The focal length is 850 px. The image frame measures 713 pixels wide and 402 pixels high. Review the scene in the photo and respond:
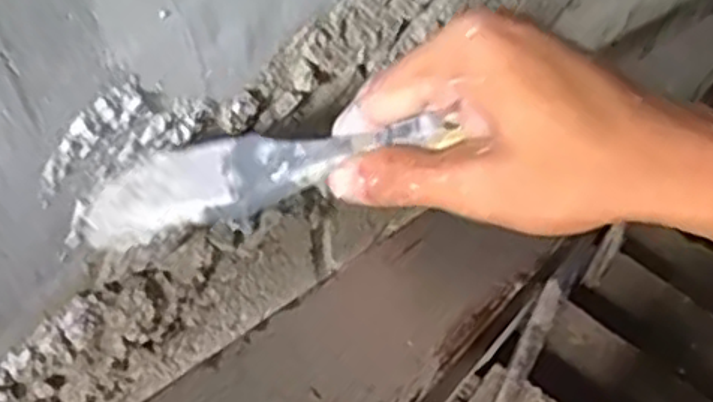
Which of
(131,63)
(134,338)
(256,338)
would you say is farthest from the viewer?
(134,338)

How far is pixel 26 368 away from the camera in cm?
35.8

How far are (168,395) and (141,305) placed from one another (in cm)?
19.3

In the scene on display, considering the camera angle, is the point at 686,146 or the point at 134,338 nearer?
the point at 686,146

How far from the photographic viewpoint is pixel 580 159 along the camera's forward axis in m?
0.28

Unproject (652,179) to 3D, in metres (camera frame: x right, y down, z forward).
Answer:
(0.098, -0.007, 0.280)

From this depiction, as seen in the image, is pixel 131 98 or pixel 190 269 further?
pixel 190 269

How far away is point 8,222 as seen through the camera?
318 mm

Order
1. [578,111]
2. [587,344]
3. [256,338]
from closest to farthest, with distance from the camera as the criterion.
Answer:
[256,338]
[578,111]
[587,344]

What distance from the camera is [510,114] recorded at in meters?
0.28

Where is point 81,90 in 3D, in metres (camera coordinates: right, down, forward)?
(-0.101, -0.040, 0.314)

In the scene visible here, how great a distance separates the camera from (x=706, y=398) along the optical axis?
1.88m

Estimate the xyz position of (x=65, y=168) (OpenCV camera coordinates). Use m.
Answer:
(-0.111, -0.012, 0.328)

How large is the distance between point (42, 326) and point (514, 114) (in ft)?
0.72

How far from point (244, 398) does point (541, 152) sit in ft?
0.41

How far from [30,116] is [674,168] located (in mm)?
220

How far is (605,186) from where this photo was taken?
0.28 meters

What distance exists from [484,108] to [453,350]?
0.08m

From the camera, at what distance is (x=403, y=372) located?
0.25m

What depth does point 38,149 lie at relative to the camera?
0.31 metres

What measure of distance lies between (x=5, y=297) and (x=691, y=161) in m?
0.26

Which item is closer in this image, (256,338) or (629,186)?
(256,338)

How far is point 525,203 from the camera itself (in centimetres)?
28.3
